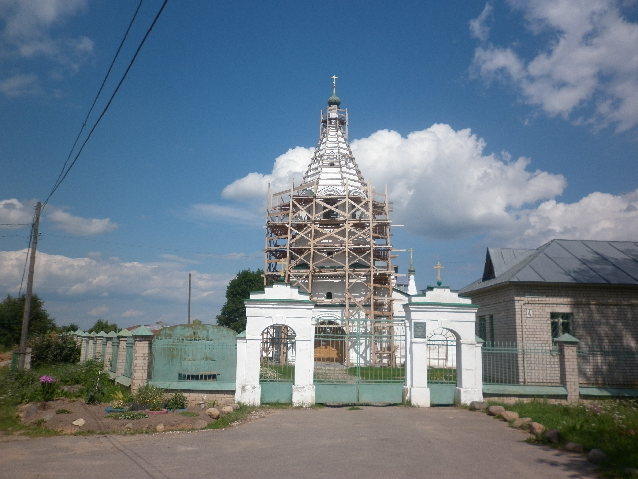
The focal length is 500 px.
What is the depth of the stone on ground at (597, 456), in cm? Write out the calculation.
Opposite edges: (587, 457), (608, 457)
Physical size ≈ 29.4 cm
Size in the image = 608 - 587 = 21 px
Distance from the camera = focal length * physical size / size in the image = 500 * 29.4 / 21 = 700.0 cm
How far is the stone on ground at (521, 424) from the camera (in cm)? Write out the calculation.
Opposite edges: (511, 425), (532, 420)
Physical size ≈ 41.7 cm
Size in the image = sqrt((532 - 511)^2 + (425 - 420)^2) = 22 px
Distance from the camera = focal length * physical size / size in the image = 500 * 41.7 / 22 = 947.7 cm
